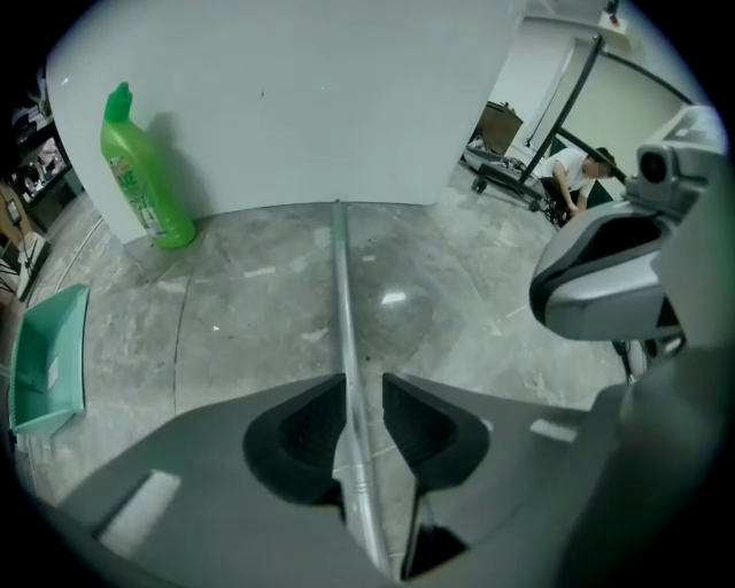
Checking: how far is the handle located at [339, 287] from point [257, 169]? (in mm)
About 211 millimeters
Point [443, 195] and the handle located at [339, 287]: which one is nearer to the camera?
The handle located at [339, 287]
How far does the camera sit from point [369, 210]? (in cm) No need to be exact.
About 29 centimeters
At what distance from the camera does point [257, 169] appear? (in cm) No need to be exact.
About 19 centimeters
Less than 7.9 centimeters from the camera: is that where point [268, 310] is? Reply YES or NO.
NO
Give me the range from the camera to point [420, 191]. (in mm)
About 304 millimeters
